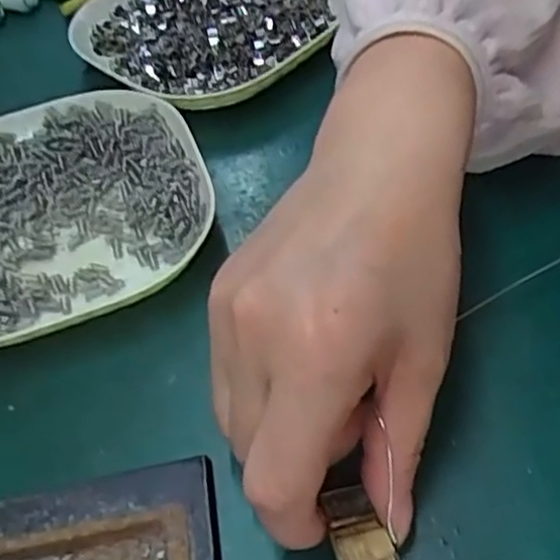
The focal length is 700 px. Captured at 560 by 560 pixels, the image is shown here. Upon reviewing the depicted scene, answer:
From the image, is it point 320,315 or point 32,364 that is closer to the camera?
point 320,315

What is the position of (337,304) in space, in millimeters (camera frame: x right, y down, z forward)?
(16, 7, 191)

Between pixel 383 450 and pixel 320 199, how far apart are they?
3.17 inches

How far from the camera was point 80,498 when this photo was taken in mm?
240

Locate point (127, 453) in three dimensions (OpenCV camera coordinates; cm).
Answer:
(-5.5, 6.3, 26.0)

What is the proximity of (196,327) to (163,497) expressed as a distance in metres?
0.082

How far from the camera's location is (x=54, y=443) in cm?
27.0

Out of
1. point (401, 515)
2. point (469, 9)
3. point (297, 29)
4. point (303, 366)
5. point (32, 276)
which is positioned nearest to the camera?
point (303, 366)

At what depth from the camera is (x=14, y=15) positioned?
0.462 metres

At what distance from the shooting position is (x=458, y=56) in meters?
0.251

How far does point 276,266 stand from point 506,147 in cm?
13.7

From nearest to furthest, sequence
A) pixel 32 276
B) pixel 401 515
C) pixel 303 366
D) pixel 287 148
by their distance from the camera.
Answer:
pixel 303 366
pixel 401 515
pixel 32 276
pixel 287 148

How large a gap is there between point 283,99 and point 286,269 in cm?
20.4

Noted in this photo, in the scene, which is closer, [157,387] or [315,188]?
[315,188]

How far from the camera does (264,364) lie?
0.196 metres

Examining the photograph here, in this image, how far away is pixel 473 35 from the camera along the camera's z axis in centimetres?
26.0

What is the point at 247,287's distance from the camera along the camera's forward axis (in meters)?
0.205

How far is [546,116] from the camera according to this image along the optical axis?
0.283 m

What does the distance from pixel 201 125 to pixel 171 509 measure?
207 mm

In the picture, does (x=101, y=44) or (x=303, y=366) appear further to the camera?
(x=101, y=44)

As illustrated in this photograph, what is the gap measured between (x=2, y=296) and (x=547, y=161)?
24.7cm

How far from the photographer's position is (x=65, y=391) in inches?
11.01

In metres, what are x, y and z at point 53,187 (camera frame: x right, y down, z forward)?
(-0.108, -0.044, 0.347)
